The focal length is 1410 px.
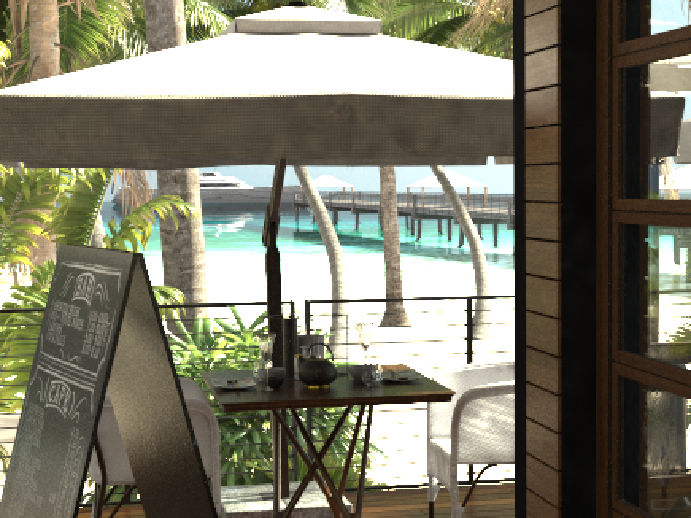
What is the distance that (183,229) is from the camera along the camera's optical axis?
1292 centimetres

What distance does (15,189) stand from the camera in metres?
12.3

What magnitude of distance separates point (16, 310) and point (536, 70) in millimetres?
3341

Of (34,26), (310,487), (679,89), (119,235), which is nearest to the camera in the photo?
(679,89)

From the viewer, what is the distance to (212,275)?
62033mm

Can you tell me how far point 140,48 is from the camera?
27.6m

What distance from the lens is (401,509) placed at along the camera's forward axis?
679 centimetres

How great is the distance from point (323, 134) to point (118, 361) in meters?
1.01

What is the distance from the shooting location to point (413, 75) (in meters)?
5.05

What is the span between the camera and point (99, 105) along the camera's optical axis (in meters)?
4.58

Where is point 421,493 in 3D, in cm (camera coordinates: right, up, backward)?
(39, -119, -712)

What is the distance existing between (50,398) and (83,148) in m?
0.83

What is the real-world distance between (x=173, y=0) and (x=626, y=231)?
30.6ft

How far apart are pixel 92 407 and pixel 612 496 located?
156 centimetres

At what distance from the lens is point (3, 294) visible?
52459 mm

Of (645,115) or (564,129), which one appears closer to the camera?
(645,115)

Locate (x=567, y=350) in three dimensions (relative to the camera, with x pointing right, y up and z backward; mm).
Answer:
(679, -279, -4273)

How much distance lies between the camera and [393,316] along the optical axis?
3542 centimetres

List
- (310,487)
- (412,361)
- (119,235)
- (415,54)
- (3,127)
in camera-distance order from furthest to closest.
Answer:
(412,361)
(119,235)
(310,487)
(415,54)
(3,127)

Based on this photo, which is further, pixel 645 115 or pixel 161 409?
pixel 161 409

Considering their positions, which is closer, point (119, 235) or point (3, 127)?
point (3, 127)

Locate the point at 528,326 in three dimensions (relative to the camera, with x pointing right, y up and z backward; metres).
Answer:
(0.59, -0.22, -4.54)

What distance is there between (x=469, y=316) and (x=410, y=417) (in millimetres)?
14836
